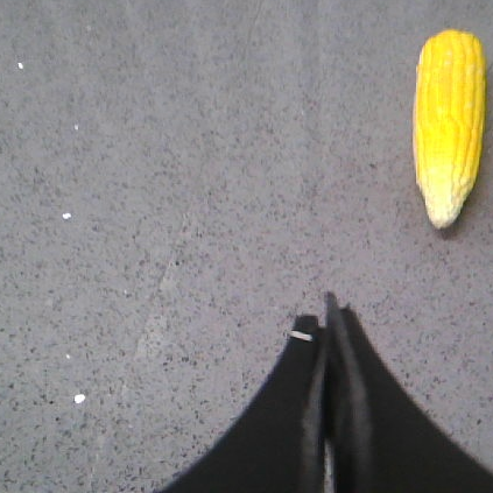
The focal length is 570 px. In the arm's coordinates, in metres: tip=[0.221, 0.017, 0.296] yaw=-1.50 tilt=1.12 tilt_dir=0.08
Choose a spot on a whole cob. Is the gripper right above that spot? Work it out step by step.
Whole cob: pixel (450, 124)
Where the gripper would land: below the image
Error right in the image: about 0.079 m
Error up in the image: about 0.244 m
Image right, in the arm's axes = (cos(yaw), sin(yaw)) = (cos(-1.50), sin(-1.50)) = (0.071, -0.997)
Image up, in the arm's axes = (-sin(yaw), cos(yaw)) = (0.997, 0.071)
Move = error right * image right + error up * image up = 0.079 * (0.071, -0.997) + 0.244 * (0.997, 0.071) = (0.249, -0.061) m
New position = tip + move = (0.221, 0.017) + (0.249, -0.061) = (0.470, -0.044) m
Length of the move = sqrt(0.249^2 + (-0.061)^2) = 0.256 m
Lined up (within 0.02 m)? 0.256 >= 0.02, so no
